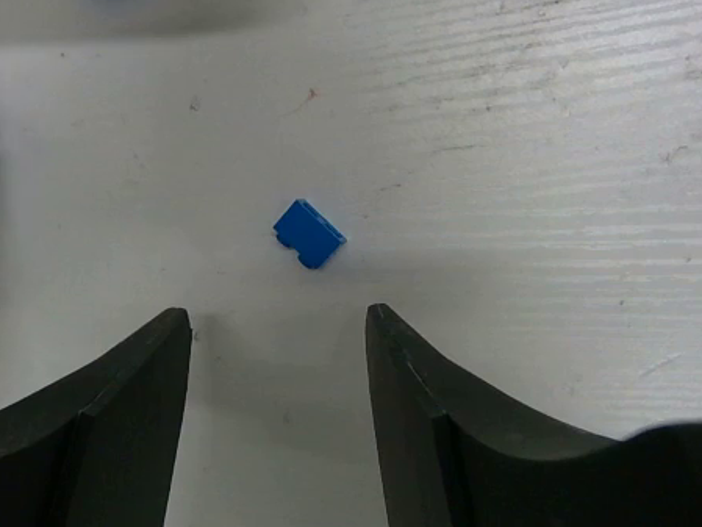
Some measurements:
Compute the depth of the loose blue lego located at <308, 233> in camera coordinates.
The camera is 0.155 m from the loose blue lego located at <308, 233>.
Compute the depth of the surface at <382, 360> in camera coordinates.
The camera is 0.118 m from the surface at <382, 360>.
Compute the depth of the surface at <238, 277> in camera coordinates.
The camera is 0.167 m from the surface at <238, 277>.
